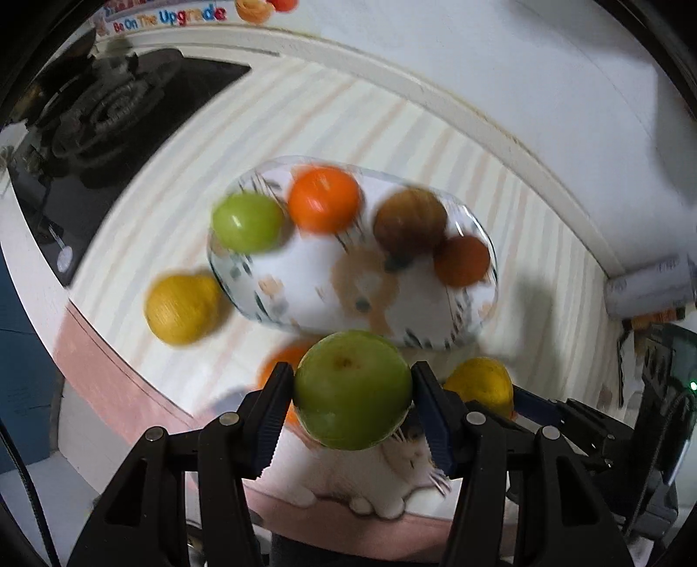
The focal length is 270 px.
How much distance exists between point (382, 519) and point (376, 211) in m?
0.31

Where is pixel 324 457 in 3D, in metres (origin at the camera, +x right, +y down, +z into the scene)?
(-0.024, 0.149, 0.214)

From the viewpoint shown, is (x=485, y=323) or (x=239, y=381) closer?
(x=239, y=381)

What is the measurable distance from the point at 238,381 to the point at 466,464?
20.5 centimetres

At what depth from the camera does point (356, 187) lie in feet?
0.69

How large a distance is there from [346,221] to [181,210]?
0.579ft

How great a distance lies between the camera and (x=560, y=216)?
33.3 cm

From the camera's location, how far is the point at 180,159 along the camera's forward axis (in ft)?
0.77

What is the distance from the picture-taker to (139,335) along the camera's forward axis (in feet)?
0.66

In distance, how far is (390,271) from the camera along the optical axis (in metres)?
0.25

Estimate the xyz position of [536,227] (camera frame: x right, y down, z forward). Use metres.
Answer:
(0.272, -0.101, 0.314)

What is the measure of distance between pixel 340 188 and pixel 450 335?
16.1 cm

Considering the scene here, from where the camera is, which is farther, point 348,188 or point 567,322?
point 567,322

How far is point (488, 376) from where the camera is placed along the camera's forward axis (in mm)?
153

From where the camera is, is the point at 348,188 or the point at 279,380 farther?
the point at 348,188

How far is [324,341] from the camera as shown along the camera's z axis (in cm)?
10.6

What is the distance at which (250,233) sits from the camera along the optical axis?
186 mm

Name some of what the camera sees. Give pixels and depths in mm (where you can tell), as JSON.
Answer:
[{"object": "desk", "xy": [501, 183], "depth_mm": 314}, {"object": "black gas hob", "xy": [87, 131]}, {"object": "round green apple", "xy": [353, 390], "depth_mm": 92}, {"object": "patterned oval tray", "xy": [435, 322], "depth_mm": 243}]
